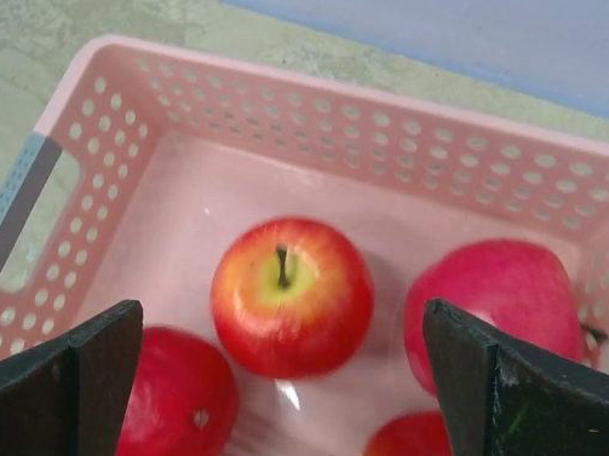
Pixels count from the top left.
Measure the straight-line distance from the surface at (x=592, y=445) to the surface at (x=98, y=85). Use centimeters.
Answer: 26.8
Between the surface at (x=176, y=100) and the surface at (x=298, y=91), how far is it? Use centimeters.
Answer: 8.9
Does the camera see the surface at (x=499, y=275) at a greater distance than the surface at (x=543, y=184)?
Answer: nope
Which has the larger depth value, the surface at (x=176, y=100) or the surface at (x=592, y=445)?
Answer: surface at (x=176, y=100)
